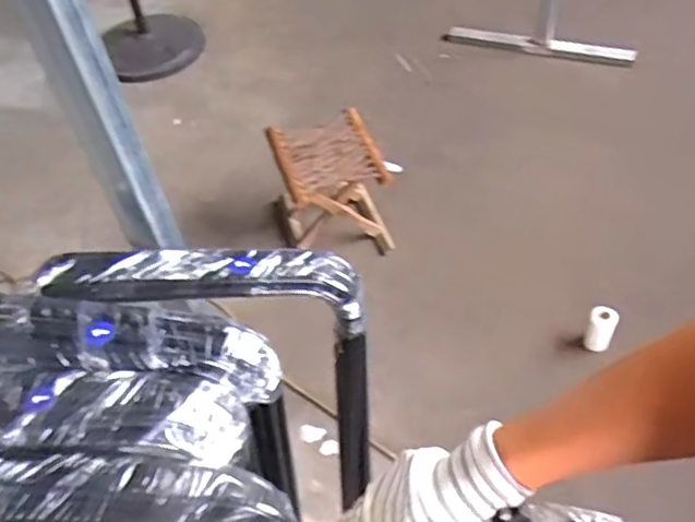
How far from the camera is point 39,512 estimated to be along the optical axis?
51.6 centimetres

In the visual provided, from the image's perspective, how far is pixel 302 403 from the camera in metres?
1.515

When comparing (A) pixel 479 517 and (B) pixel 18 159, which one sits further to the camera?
(B) pixel 18 159

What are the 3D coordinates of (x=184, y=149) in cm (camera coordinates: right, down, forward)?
(-52.9, -36.4, 226.5)

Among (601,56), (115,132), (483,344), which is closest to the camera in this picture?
(115,132)

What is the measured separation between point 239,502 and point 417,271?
4.379 ft

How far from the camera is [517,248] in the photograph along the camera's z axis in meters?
2.310

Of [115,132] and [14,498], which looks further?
[115,132]

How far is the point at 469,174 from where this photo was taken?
84.98 inches

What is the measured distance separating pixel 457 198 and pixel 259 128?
70.4 cm

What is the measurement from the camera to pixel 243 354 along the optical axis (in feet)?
1.927

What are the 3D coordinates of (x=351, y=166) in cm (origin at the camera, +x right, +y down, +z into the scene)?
(1.0, -22.6, 166.4)

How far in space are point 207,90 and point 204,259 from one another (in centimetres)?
172.7

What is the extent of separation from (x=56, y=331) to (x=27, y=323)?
0.110 ft

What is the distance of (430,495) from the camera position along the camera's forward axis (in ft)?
1.366

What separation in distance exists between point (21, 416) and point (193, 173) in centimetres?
180.5

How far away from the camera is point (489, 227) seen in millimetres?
2169

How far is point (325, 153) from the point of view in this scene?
5.509 ft

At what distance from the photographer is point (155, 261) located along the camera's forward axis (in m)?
0.684

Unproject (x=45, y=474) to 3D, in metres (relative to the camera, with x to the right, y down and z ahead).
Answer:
(-0.233, 0.164, 0.537)

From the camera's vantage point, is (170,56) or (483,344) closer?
(483,344)

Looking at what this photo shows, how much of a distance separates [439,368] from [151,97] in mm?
1255

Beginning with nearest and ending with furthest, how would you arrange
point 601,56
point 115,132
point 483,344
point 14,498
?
point 14,498 < point 115,132 < point 483,344 < point 601,56
